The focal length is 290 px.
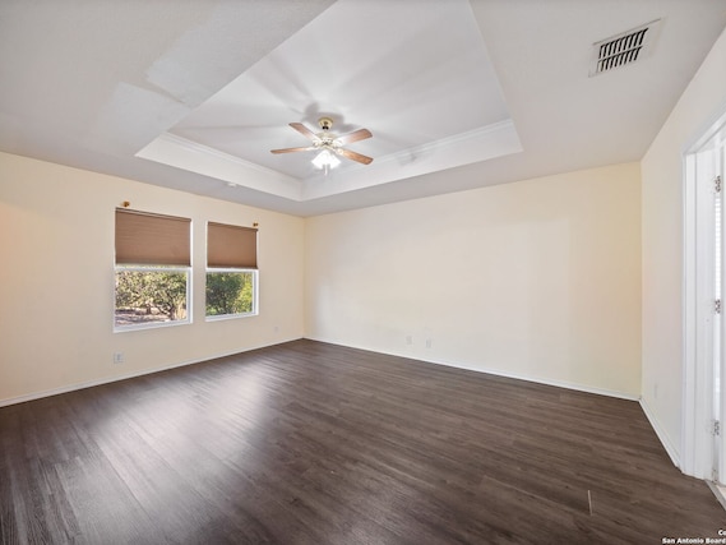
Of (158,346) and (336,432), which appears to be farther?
(158,346)

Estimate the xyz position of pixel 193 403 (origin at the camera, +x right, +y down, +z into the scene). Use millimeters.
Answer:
(-1735, 1340, 3001)

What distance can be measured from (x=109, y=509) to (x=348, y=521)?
135cm

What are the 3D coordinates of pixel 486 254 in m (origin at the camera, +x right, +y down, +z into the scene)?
(1.67, -0.25, 3.94)

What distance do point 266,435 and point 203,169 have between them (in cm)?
302

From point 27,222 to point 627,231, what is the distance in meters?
6.32

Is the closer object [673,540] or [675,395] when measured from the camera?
[673,540]

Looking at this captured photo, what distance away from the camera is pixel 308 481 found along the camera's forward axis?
6.15 feet

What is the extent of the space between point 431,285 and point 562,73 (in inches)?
120

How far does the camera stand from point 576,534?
1.50 m

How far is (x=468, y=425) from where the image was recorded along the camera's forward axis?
2580 mm

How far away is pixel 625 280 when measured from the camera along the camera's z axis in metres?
3.09

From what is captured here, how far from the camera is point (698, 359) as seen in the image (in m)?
1.82

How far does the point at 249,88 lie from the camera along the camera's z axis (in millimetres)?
2336

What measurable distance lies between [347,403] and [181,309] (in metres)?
2.98

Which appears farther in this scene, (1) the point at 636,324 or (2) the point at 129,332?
(2) the point at 129,332

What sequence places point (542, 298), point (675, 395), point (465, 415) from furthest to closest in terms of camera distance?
point (542, 298), point (465, 415), point (675, 395)

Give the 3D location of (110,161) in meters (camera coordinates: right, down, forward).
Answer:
(-2.71, -1.20, 3.15)

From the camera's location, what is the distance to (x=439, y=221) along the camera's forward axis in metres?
4.36

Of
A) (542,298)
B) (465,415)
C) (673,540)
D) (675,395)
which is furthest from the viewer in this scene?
(542,298)

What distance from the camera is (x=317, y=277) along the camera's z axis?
19.4ft

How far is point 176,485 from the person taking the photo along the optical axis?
183 centimetres

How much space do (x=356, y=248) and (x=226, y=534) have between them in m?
4.25
